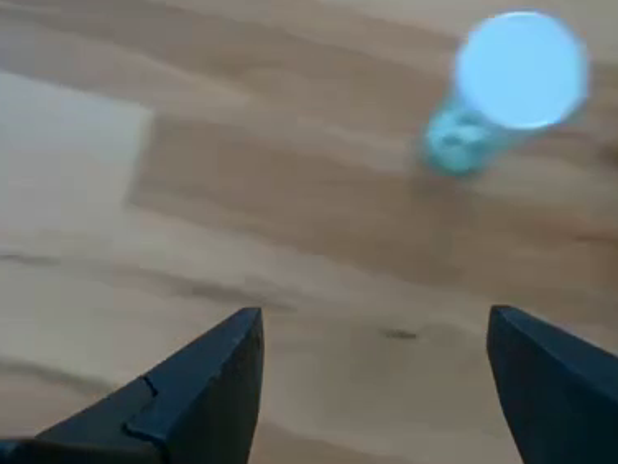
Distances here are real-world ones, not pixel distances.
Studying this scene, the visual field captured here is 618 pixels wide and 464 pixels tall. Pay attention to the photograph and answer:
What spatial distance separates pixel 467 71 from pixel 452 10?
0.261 feet

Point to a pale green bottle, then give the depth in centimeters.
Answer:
(497,91), 11.4 centimeters

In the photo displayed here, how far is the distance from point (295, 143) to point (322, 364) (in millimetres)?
73

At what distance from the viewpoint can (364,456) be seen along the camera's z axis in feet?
0.560

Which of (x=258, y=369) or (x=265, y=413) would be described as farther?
(x=265, y=413)

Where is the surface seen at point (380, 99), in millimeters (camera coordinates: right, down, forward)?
(24, -45, 180)

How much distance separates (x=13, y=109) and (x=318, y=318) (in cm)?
12.2

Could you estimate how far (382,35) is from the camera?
0.181 m

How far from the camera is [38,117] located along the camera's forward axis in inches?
7.12

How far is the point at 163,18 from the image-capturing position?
183 millimetres

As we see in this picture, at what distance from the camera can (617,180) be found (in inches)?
6.94

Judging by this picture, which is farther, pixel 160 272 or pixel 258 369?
pixel 160 272

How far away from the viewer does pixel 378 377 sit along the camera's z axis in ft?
0.566

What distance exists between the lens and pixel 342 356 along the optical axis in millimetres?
173

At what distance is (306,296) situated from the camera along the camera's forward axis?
175 millimetres

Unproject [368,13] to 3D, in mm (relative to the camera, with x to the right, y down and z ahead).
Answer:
(21, -74, 182)

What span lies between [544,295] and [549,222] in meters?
0.024
